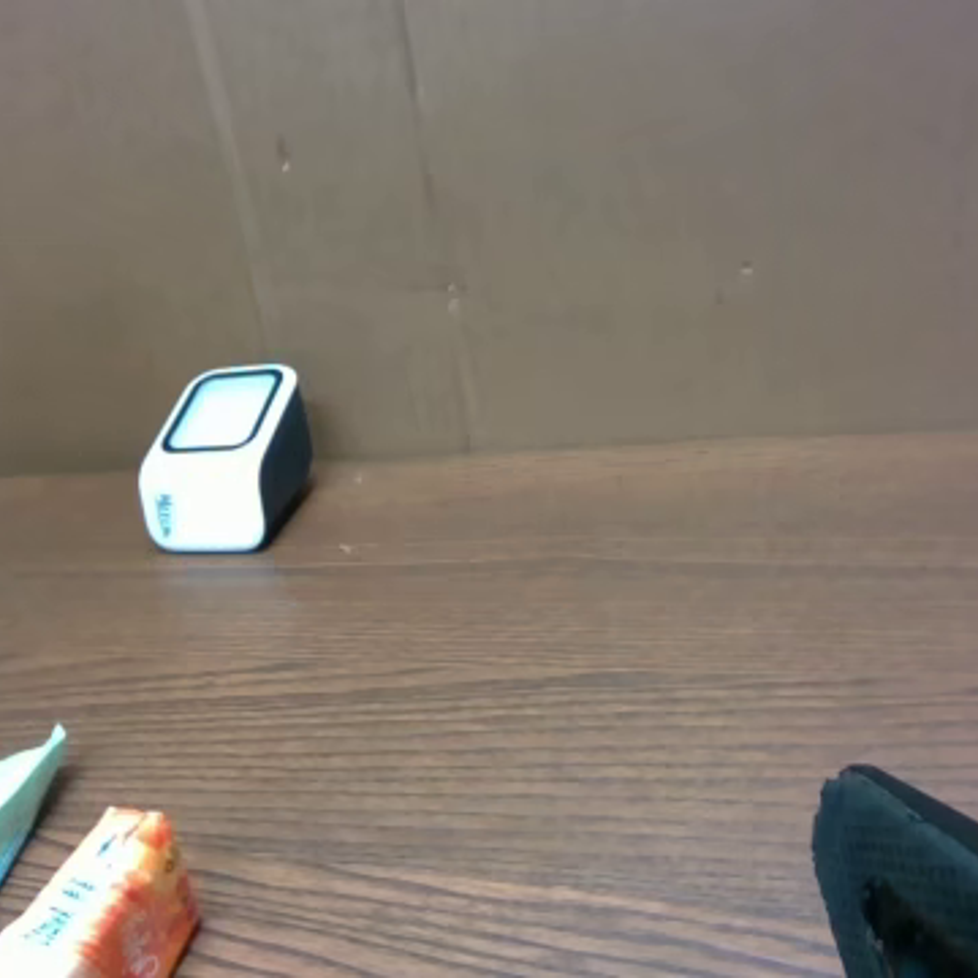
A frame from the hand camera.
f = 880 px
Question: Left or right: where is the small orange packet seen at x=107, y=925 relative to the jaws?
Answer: left

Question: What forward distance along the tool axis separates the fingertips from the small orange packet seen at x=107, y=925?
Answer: 114 mm

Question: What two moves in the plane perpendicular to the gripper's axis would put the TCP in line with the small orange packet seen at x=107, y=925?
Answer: left 89 mm, down 161 mm

